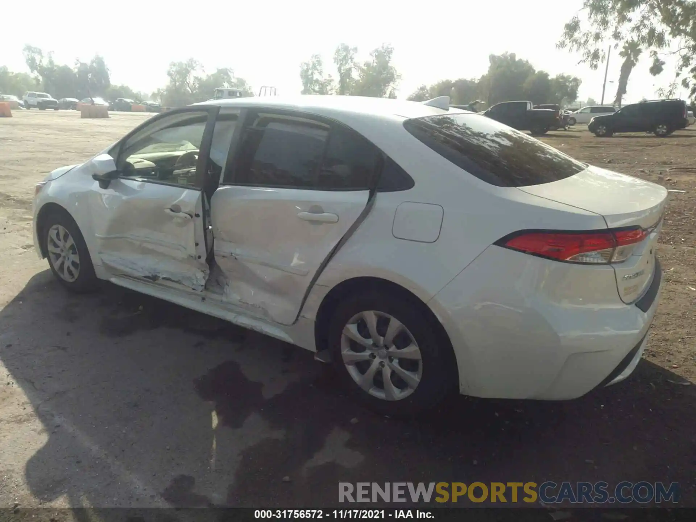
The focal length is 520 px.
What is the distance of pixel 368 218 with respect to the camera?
2680 mm

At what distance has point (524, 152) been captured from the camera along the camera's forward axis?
3.05 metres

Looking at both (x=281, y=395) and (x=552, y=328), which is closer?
(x=552, y=328)

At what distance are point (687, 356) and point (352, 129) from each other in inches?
104

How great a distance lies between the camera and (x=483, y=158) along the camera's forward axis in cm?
272

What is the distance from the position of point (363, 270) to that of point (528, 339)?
852 millimetres

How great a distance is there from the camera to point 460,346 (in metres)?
2.47

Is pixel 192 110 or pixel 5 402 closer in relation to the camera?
pixel 5 402

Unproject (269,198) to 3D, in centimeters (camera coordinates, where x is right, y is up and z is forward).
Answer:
(-46, 37, 306)

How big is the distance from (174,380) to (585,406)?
2455mm

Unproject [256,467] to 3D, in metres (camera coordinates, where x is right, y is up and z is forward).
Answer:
(-0.44, -0.99, 2.50)

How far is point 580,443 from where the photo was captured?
2678 millimetres

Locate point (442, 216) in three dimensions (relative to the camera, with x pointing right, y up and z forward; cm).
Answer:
(45, 21, 248)

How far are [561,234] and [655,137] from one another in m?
26.2

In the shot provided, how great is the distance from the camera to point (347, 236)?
9.00ft

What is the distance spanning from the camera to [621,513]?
2.26 m

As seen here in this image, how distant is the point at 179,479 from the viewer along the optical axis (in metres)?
2.42

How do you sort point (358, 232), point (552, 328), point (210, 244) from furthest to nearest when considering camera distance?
point (210, 244) → point (358, 232) → point (552, 328)

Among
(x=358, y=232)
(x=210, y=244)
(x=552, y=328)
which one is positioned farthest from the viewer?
(x=210, y=244)

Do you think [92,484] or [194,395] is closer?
[92,484]

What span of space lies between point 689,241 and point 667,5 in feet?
52.9

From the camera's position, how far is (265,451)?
8.54ft

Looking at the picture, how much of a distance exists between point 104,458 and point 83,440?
203 mm
